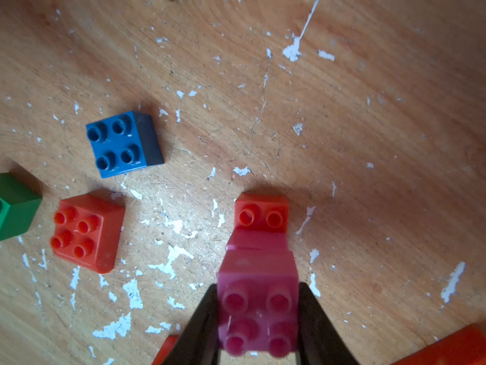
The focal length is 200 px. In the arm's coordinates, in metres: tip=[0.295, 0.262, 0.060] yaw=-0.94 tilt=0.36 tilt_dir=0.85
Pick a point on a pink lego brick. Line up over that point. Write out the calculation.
Pink lego brick: pixel (258, 315)
Spot straight below the gripper: (260, 295)
Error right in the image: about 0.002 m
Error up in the image: about 0.007 m (measured in the arm's xy plane; from this camera angle, the point appears below the landing spot)
Image right, in the arm's axes = (cos(yaw), sin(yaw)) = (cos(-0.94), sin(-0.94)) = (0.590, -0.808)
Image up, in the arm's axes = (-sin(yaw), cos(yaw)) = (0.808, 0.590)
Move = error right * image right + error up * image up = 0.002 * (0.590, -0.808) + 0.007 * (0.808, 0.590) = (0.007, 0.003) m
New position = tip + move = (0.295, 0.262) + (0.007, 0.003) = (0.302, 0.265) m
Distance to move = sqrt(0.007^2 + 0.003^2) = 0.008 m
Lined up before the move (within 0.02 m)? 0.008 < 0.02, so yes
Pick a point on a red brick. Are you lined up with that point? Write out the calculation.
Red brick: pixel (261, 215)
Spot straight below the gripper: (260, 295)
Error right in the image: about -0.002 m
Error up in the image: about 0.028 m
Image right, in the arm's axes = (cos(yaw), sin(yaw)) = (cos(-0.94), sin(-0.94)) = (0.590, -0.808)
Image up, in the arm's axes = (-sin(yaw), cos(yaw)) = (0.808, 0.590)
Move = error right * image right + error up * image up = -0.002 * (0.590, -0.808) + 0.028 * (0.808, 0.590) = (0.021, 0.018) m
New position = tip + move = (0.295, 0.262) + (0.021, 0.018) = (0.316, 0.280) m
Distance to move = sqrt(0.021^2 + 0.018^2) = 0.028 m
Lined up (within 0.02 m)? 0.028 >= 0.02, so no
